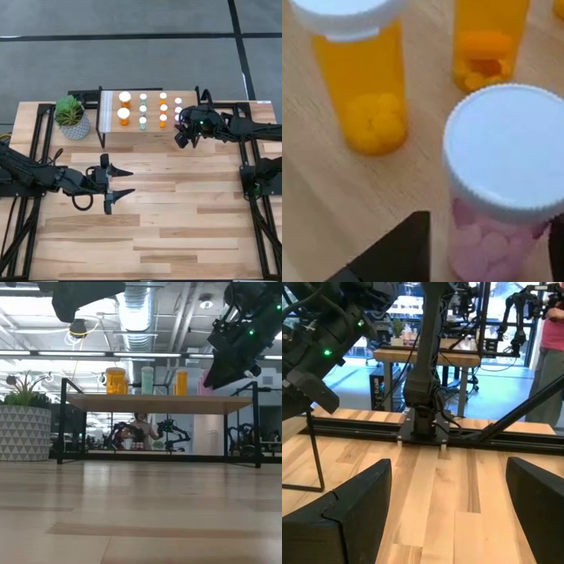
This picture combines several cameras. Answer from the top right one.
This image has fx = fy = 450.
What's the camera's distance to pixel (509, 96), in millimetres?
approximately 84 millimetres

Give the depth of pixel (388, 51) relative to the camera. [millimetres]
approximately 110 millimetres

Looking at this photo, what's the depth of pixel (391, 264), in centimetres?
approximately 7.5 centimetres

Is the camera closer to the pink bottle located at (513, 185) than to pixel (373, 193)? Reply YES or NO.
YES

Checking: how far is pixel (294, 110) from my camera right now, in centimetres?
approximately 15.9 centimetres

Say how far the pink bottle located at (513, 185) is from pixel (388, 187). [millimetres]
approximately 74 millimetres

